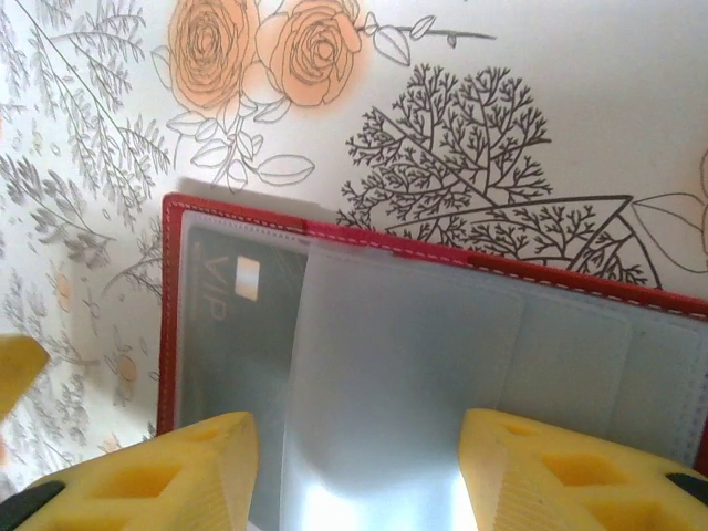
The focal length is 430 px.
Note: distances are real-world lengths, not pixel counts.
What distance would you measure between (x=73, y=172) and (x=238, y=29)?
4.31 inches

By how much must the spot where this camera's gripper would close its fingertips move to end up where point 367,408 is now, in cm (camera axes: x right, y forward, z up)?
(0.1, 1.0, 0.1)

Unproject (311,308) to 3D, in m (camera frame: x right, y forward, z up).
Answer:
(-0.011, 0.107, -0.011)

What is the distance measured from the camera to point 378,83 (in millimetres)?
100

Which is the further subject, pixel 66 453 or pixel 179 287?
pixel 66 453

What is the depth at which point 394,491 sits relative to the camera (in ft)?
0.34

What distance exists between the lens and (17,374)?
16.8 cm

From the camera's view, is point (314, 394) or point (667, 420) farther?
point (314, 394)

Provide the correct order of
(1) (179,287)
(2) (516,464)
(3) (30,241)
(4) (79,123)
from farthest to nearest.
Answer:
(3) (30,241)
(4) (79,123)
(1) (179,287)
(2) (516,464)

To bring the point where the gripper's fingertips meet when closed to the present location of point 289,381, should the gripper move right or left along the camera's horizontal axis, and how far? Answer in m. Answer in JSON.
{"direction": "left", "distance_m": 0.019}

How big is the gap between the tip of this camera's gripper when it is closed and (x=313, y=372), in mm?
22

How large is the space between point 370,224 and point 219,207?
4.9 cm

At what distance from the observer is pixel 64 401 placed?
0.701 feet

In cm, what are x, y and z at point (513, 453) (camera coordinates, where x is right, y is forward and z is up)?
(2.6, 7.0, -3.1)

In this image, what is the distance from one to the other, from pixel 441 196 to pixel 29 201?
21.3 cm

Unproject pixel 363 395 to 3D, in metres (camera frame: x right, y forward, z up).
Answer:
(0.001, 0.103, -0.031)

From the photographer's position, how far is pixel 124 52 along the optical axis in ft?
0.50

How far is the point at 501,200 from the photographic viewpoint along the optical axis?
0.290 ft

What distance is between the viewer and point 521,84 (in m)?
0.08

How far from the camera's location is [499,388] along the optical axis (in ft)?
0.29

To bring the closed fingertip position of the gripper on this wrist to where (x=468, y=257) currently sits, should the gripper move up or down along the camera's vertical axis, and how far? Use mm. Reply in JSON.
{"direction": "up", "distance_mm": 37}

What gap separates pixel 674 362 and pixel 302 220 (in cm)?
8.5

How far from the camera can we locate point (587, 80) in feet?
0.26

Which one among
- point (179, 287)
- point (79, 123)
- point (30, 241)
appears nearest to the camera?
point (179, 287)

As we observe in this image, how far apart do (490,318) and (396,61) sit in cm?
6.0

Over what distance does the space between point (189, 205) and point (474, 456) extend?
105mm

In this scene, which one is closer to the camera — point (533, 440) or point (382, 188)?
point (533, 440)
